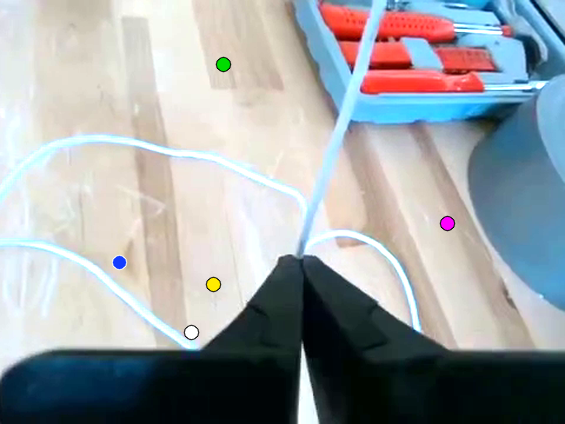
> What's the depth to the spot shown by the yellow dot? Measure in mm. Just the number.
159
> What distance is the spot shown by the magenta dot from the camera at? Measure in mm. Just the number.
212
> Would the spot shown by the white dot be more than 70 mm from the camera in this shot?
yes
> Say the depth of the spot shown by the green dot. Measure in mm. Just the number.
222
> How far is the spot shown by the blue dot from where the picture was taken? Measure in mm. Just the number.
153
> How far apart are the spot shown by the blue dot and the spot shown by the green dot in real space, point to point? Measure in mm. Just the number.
132
